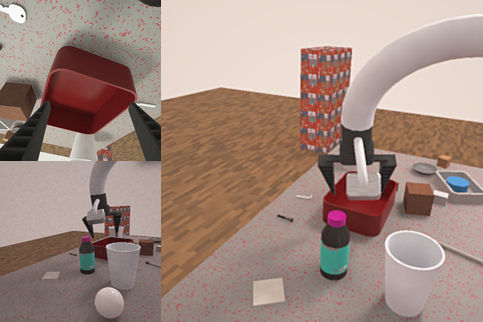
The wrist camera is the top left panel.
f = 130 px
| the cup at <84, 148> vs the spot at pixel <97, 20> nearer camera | spot at pixel <97, 20> |
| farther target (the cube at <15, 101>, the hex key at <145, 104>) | hex key |
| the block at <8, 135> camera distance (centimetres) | 49 |
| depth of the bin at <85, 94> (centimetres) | 28 |
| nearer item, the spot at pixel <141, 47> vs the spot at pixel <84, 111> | spot at pixel <141, 47> |
